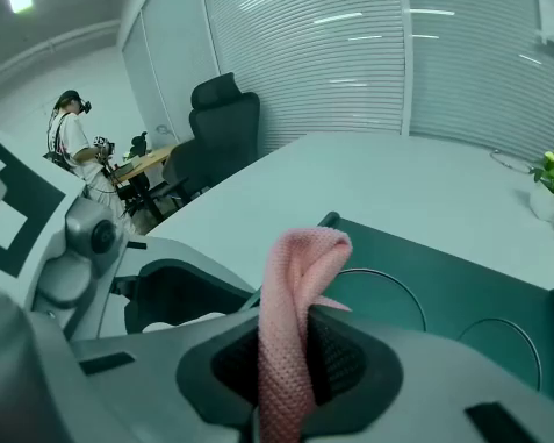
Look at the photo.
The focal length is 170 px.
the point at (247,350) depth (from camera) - 0.070 meters.
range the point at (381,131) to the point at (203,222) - 0.767 meters.
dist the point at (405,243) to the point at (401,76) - 0.739 meters.
